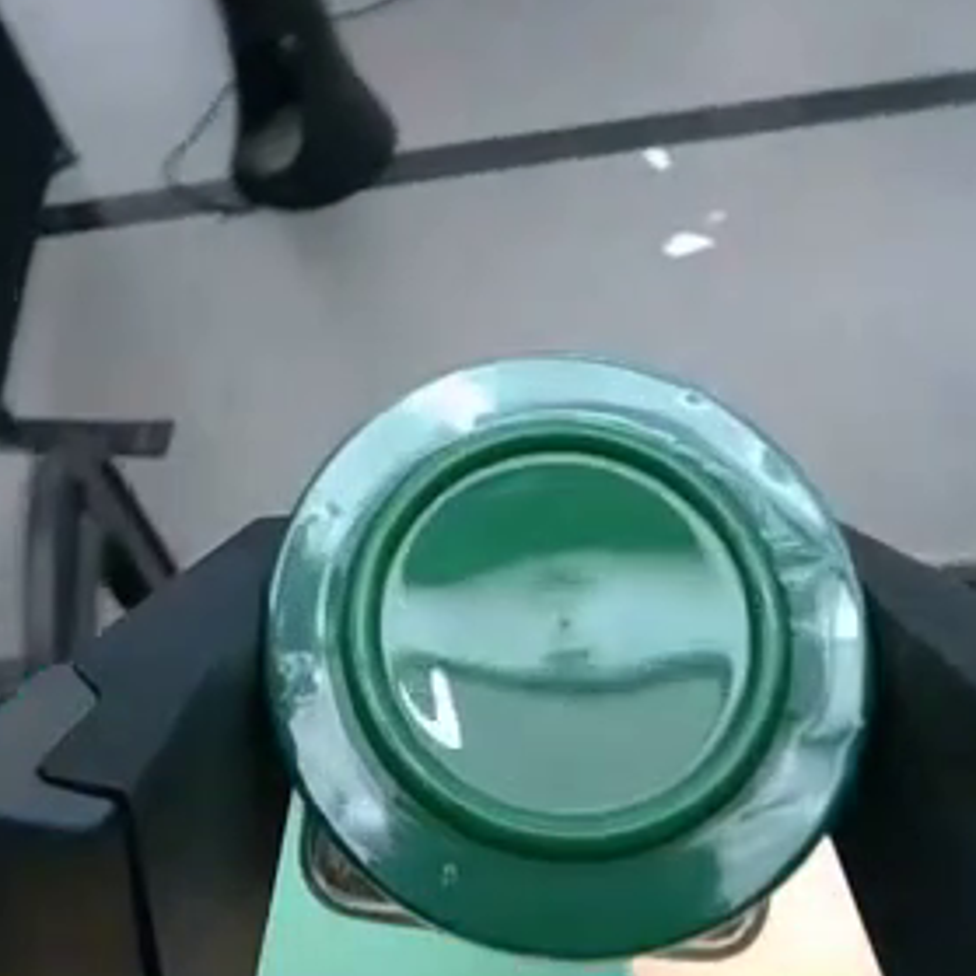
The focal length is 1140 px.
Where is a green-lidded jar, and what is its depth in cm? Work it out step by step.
Position in the image: (568, 620)
Edges: (267, 657), (865, 657)
Apparent size = 865 - 267 = 598 px
Actual size ≈ 4.1 cm
Distance from the camera = focal length × actual size / apparent size = 1140 × 4.1 / 598 = 7.8 cm
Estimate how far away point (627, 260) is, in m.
1.506
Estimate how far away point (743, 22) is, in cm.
177.0
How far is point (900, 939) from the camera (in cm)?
7.8
